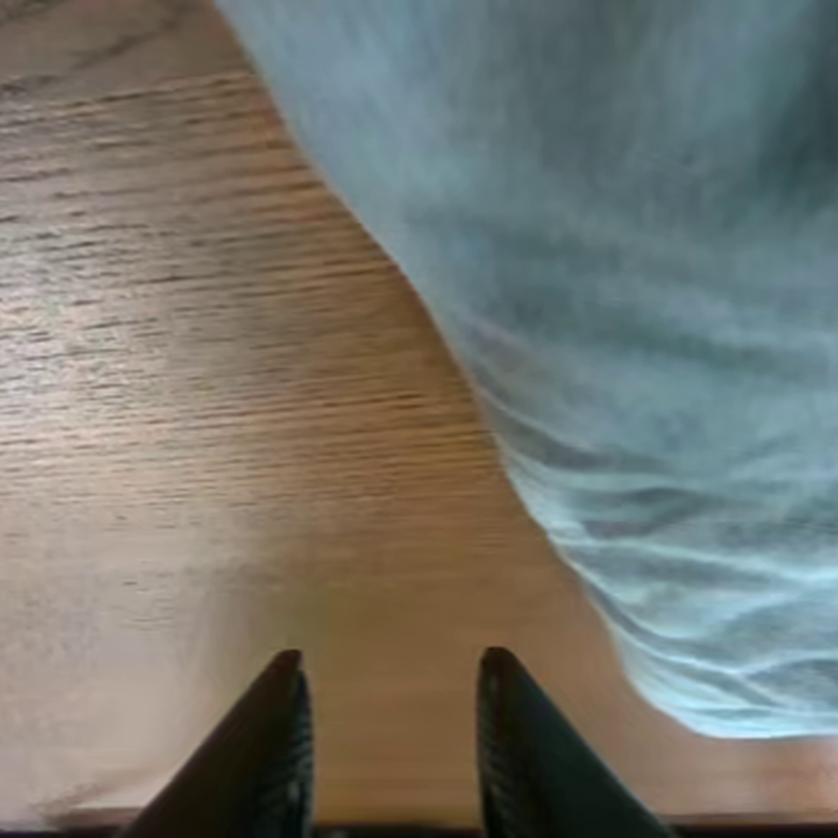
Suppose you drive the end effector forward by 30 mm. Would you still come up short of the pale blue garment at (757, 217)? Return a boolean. False
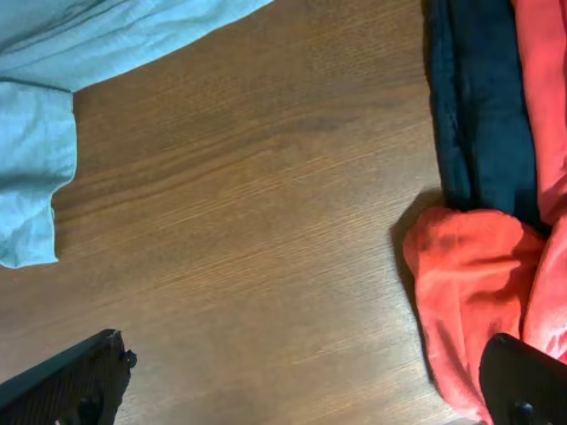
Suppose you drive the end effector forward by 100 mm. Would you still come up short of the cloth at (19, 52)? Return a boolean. True
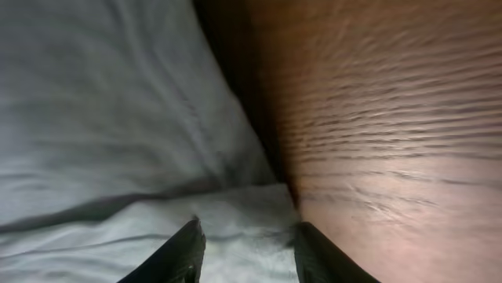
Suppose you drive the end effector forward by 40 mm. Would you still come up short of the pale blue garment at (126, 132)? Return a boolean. False
